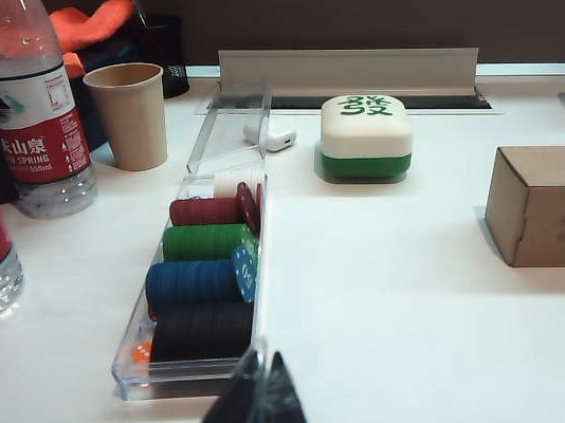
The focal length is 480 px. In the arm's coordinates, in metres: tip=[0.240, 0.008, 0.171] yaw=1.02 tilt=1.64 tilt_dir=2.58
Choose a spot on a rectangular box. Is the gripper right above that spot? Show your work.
Rectangular box: pixel (562, 206)
Where the gripper would land: below the image
Offset right in the image ≈ 0.174 m
Offset up in the image ≈ 0.219 m
Image right, in the arm's axes = (cos(yaw), sin(yaw)) = (cos(1.02), sin(1.02)) = (0.523, 0.852)
Image up, in the arm's axes = (-sin(yaw), cos(yaw)) = (-0.852, 0.523)
Move = offset right × image right + offset up × image up = 0.174 × (0.523, 0.852) + 0.219 × (-0.852, 0.523) = (-0.096, 0.263) m
Target = tip + move = (0.240, 0.008) + (-0.096, 0.263) = (0.144, 0.271) m
Distance to move = √((-0.096)² + 0.263²) = 0.280 m
Lined up (within 0.02 m)? 0.280 ≥ 0.02, so no
